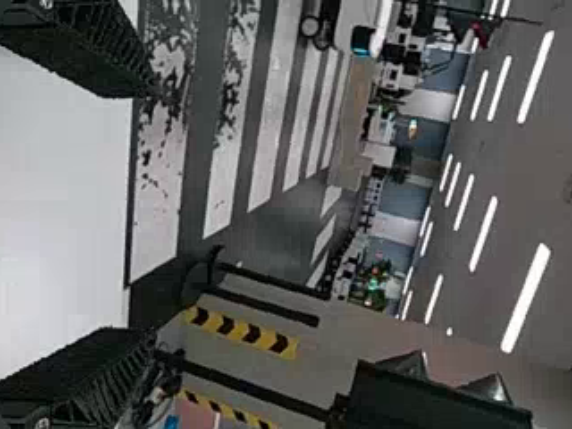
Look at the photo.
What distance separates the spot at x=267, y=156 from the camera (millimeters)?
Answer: 3435 mm or so.
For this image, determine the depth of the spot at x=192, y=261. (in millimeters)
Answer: Depth: 2558 mm.
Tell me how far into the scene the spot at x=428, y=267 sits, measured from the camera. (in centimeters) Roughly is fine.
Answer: Estimated at 998 cm.
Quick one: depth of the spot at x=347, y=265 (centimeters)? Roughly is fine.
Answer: Around 995 cm.
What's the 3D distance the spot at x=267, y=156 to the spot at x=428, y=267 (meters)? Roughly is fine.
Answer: Around 7.85 m, point to point.
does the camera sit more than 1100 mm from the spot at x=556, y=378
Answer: Yep
